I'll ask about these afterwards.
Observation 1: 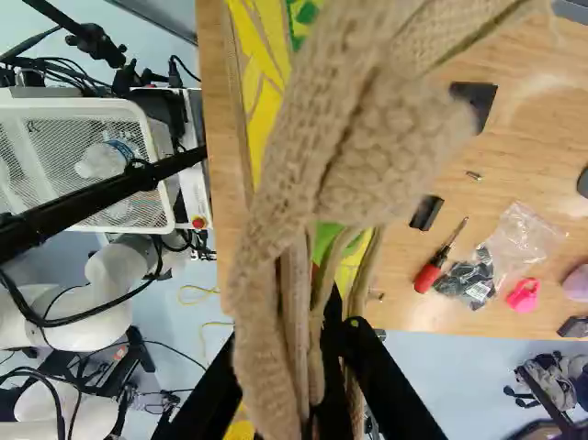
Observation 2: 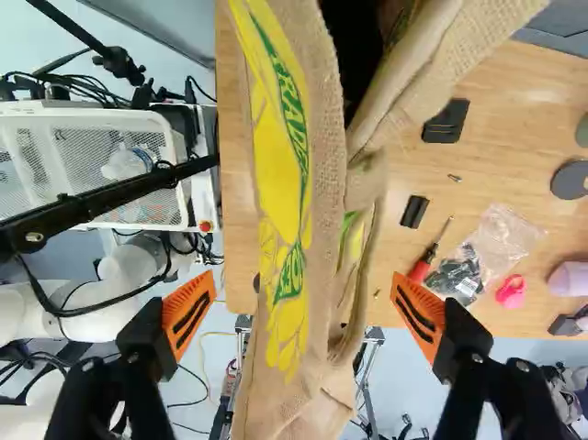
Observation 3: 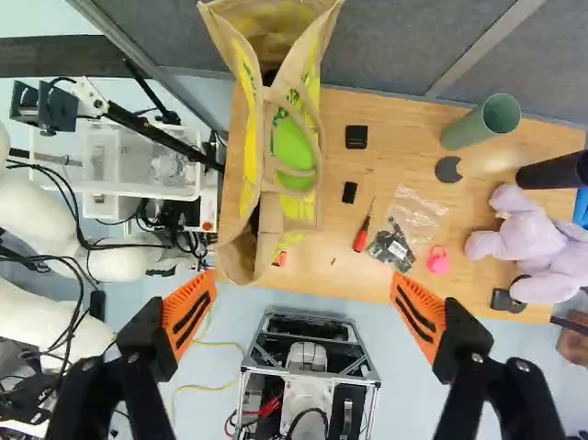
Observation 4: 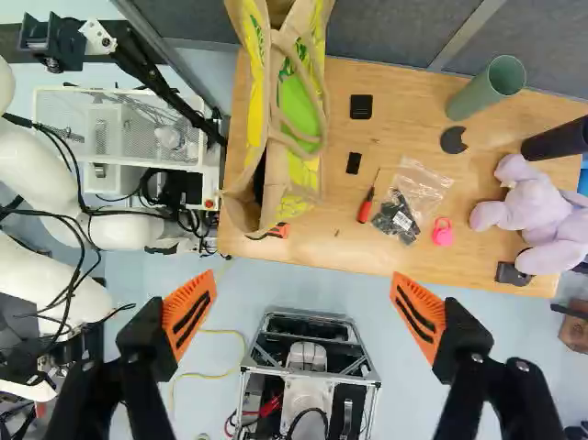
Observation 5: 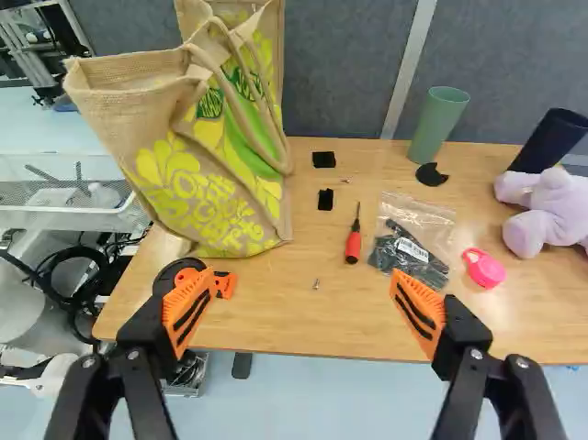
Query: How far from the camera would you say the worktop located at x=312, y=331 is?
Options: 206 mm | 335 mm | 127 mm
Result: 335 mm
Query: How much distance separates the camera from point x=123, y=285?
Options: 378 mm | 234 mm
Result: 378 mm
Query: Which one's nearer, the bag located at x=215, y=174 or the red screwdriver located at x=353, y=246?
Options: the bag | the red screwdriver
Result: the bag
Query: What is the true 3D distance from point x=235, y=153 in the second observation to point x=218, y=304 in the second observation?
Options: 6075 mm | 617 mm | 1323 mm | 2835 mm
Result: 1323 mm
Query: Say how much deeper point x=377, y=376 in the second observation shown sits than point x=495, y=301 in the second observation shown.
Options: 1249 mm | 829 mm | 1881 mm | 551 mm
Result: 1249 mm
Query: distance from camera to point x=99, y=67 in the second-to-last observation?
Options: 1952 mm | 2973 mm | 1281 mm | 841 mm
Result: 1281 mm
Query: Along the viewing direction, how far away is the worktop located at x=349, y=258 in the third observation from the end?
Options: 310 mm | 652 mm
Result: 652 mm
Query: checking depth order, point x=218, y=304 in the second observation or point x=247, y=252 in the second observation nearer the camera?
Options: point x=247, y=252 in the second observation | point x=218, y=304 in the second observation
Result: point x=247, y=252 in the second observation
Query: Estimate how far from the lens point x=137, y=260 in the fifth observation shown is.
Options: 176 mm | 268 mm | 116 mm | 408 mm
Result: 408 mm
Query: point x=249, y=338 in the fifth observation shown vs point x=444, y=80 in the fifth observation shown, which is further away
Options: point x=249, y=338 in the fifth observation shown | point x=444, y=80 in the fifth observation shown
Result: point x=444, y=80 in the fifth observation shown
